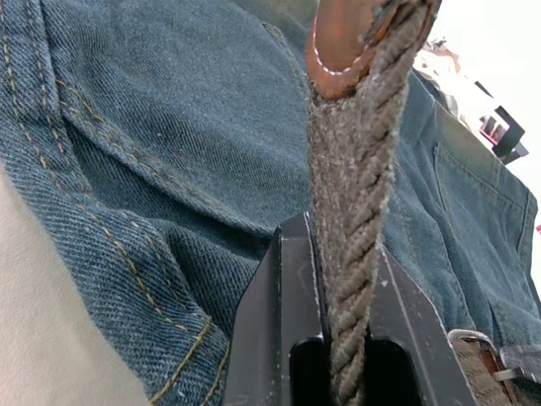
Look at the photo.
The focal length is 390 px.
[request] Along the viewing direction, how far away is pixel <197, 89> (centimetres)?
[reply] 15.4 centimetres
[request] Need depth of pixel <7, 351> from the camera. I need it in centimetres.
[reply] 7.9 centimetres
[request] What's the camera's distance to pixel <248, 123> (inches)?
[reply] 6.6 inches
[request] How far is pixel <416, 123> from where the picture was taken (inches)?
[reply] 13.0 inches
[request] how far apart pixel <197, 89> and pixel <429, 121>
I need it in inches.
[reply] 10.3 inches
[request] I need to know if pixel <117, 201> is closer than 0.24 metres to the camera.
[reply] Yes
